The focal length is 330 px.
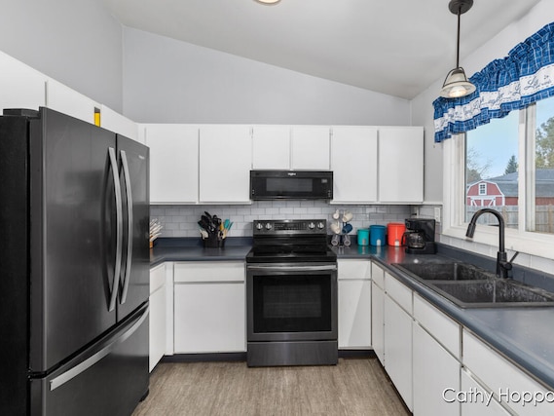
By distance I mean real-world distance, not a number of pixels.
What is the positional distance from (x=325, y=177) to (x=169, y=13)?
1.85 metres

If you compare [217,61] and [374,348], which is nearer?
[374,348]

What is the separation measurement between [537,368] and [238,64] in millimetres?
3222

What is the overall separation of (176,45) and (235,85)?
683mm

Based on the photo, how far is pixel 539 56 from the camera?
1.51 metres

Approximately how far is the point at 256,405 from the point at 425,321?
1256 mm

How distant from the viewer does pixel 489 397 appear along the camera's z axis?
111cm

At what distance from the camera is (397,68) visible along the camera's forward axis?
8.65 ft

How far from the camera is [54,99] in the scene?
171cm

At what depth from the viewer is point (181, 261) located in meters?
2.69

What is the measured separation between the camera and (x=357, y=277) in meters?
2.69

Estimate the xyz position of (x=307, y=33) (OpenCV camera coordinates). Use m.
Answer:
(0.22, -1.27, 2.42)

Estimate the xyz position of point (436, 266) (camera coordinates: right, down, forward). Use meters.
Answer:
(1.10, 0.40, 2.26)

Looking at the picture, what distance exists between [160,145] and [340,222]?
179 centimetres

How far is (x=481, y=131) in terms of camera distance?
2275mm

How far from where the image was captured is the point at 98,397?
4.93 ft

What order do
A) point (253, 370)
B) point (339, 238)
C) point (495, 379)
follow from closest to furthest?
point (495, 379), point (253, 370), point (339, 238)

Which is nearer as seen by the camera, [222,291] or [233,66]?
[222,291]

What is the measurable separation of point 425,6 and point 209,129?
186 centimetres

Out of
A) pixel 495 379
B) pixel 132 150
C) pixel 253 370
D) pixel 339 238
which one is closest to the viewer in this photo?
pixel 495 379

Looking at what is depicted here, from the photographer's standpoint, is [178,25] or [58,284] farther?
[178,25]

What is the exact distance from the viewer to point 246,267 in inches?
103

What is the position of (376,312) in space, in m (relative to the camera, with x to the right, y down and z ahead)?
(0.77, 0.81, 2.57)
